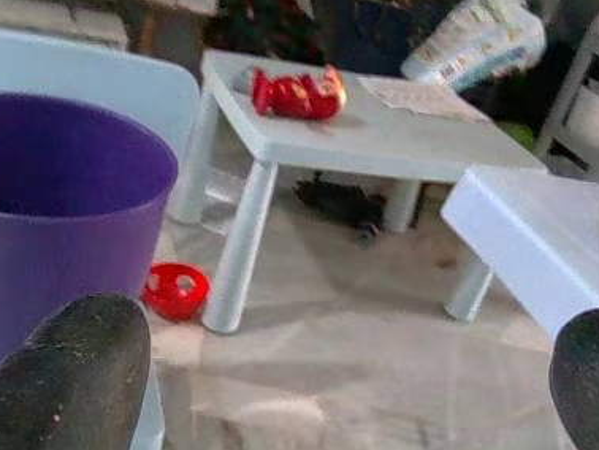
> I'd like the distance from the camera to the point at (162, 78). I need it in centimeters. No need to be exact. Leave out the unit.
86
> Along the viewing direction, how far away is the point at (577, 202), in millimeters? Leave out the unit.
493
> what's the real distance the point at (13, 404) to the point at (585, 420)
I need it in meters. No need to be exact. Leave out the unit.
0.08
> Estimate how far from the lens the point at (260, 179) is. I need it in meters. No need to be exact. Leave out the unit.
1.23
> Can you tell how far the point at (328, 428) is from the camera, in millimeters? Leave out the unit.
1204
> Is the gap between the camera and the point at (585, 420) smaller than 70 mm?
no
